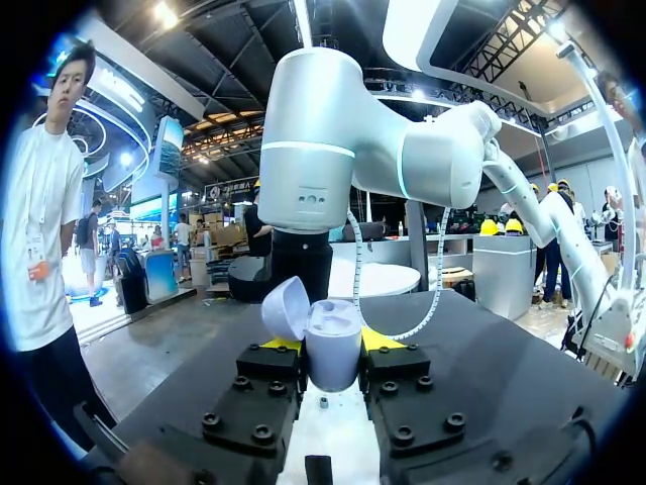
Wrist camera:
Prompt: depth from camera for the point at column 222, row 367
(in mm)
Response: 281 mm

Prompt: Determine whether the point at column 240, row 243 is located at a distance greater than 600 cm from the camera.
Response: nope

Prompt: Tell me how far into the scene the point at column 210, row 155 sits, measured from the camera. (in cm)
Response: 511.9 cm

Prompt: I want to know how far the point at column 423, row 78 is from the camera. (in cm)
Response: 244.9 cm

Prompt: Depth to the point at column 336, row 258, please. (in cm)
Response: 141.3 cm

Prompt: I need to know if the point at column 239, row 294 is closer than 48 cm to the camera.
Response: yep

